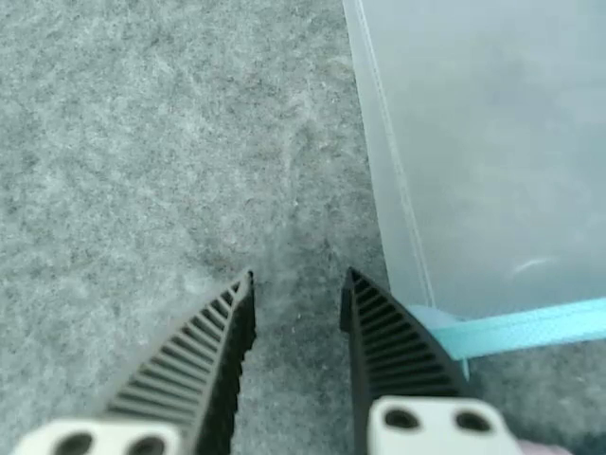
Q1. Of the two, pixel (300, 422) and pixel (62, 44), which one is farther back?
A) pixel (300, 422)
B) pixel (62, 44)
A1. B

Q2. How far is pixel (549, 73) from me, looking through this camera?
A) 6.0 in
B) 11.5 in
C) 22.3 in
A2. A

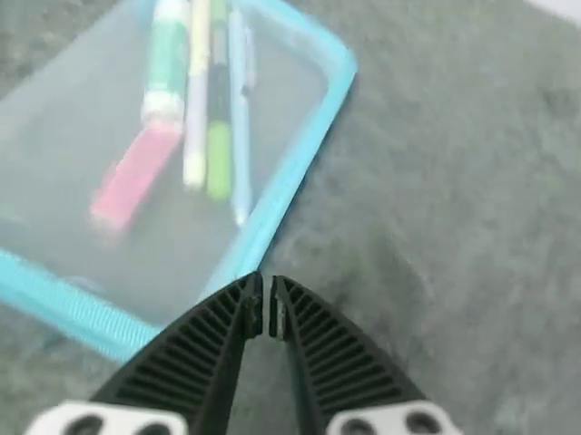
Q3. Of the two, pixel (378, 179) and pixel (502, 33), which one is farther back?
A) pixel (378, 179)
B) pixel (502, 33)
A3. B

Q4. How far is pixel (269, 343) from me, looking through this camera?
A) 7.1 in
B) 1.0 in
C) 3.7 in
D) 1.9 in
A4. A

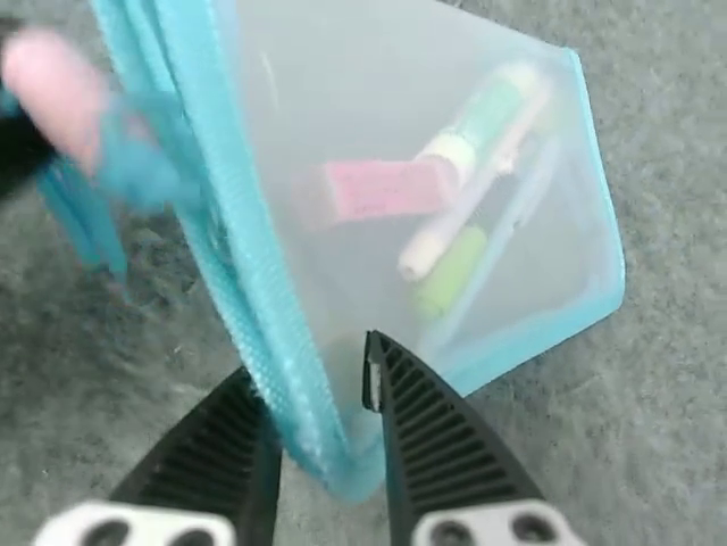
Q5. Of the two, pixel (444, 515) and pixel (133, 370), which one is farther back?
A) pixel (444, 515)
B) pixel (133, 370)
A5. B

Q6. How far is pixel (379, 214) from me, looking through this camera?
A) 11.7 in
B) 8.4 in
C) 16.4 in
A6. B

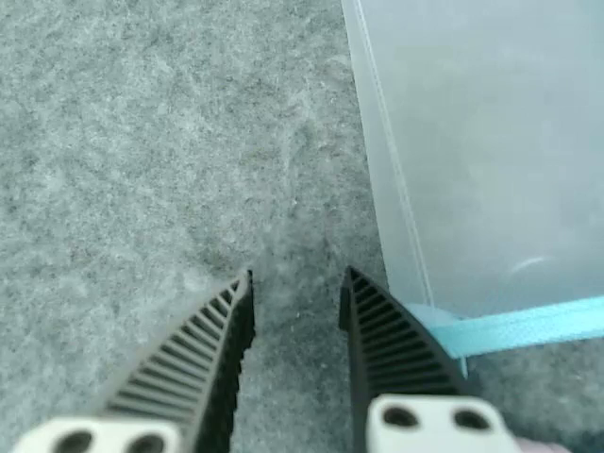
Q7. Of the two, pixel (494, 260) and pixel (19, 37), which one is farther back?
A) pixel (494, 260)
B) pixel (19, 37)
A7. B

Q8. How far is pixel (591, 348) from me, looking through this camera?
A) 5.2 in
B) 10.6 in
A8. A

